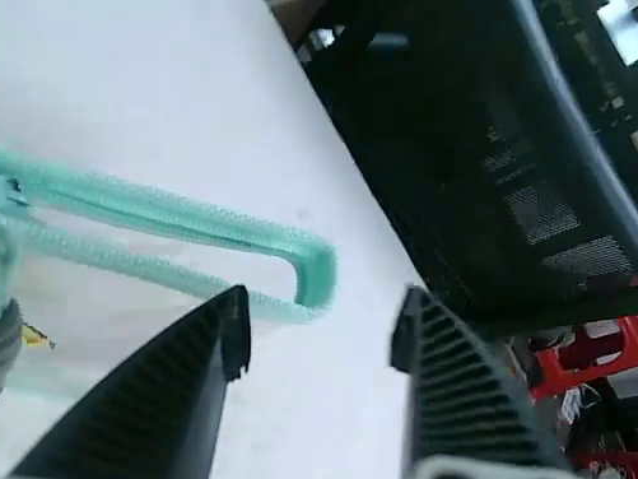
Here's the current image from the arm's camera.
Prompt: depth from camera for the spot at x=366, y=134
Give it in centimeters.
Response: ~77 cm

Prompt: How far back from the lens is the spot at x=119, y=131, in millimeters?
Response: ~410 mm

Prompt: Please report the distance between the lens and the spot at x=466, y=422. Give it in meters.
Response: ~0.09 m

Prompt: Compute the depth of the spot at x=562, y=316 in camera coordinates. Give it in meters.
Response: ~0.63 m

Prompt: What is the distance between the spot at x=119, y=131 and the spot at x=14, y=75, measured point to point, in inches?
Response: ~3 in

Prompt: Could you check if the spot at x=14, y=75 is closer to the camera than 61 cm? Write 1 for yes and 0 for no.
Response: 1

